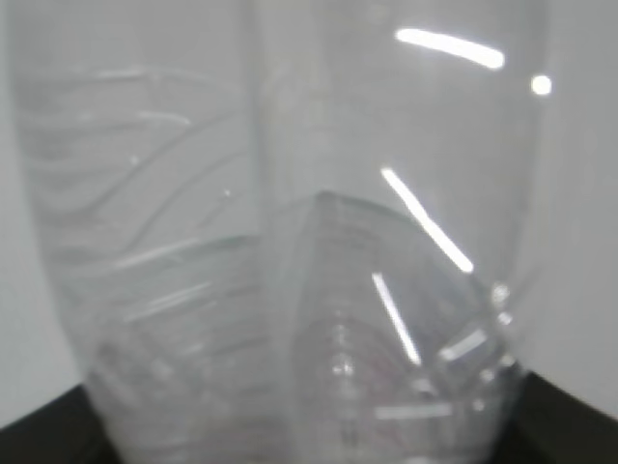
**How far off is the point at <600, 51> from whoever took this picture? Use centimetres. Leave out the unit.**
29.8

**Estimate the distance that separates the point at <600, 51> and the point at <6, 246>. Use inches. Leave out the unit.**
16.4

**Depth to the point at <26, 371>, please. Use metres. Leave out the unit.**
0.327

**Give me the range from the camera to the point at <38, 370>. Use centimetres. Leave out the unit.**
33.0

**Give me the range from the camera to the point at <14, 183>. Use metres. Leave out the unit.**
0.344

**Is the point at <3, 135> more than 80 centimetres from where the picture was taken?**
nope

